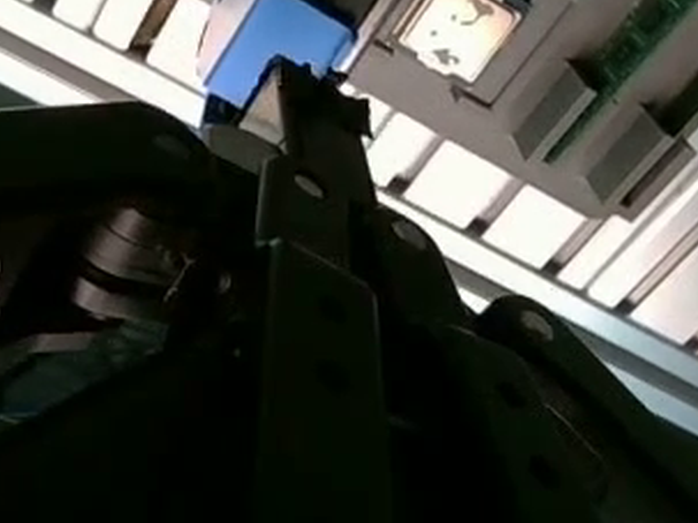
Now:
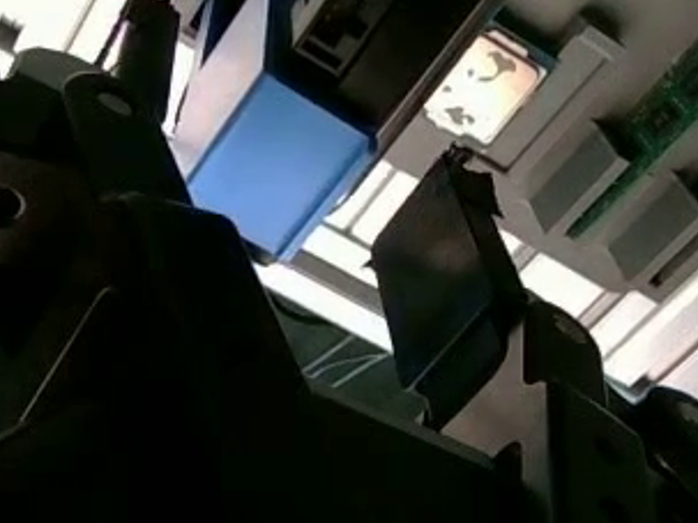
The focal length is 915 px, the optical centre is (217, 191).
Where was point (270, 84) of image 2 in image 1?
out of view
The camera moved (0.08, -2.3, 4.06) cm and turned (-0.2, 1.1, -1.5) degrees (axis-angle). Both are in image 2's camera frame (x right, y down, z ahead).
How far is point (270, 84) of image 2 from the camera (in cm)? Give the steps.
Same point in image 1: out of view, so can't triangulate
Estimated depth: about 13.4 cm
